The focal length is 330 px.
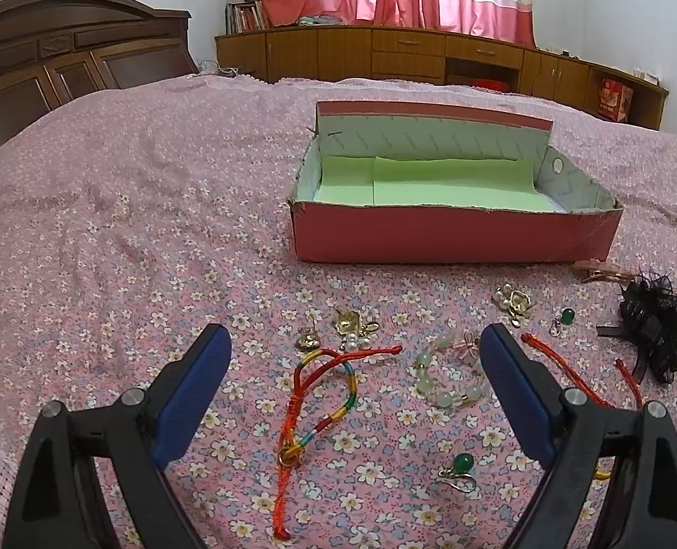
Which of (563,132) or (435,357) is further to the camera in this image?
(563,132)

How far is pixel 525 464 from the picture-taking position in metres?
0.117

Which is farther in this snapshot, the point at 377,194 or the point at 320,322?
the point at 377,194

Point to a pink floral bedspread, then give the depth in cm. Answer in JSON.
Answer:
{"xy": [118, 233], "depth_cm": 26.5}

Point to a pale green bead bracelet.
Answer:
[443,381]

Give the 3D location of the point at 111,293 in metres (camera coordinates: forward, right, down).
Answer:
(0.206, -0.173, 0.019)

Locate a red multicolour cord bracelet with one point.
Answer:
[315, 397]

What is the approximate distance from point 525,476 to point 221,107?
2.360 ft

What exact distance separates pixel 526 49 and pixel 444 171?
7.536ft

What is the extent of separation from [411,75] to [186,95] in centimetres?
173.0

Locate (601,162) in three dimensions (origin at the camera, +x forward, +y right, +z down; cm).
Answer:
(36.4, 40.8, -16.3)

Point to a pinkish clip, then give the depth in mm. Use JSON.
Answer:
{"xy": [600, 271], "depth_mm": 206}

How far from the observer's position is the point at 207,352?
0.306 ft

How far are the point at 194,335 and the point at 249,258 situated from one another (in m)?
0.077

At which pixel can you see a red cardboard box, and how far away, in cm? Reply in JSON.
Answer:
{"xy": [453, 235], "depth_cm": 20.9}

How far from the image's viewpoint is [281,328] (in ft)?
0.637

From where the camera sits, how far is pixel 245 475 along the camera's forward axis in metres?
0.125

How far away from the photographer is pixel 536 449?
6.2 centimetres

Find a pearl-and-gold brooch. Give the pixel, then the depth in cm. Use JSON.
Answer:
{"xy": [514, 304], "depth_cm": 20.0}

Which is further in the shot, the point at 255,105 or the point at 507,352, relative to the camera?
the point at 255,105

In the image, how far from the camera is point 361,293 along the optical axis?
21.2 centimetres

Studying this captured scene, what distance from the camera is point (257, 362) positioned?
0.175 m

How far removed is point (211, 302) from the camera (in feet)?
0.674
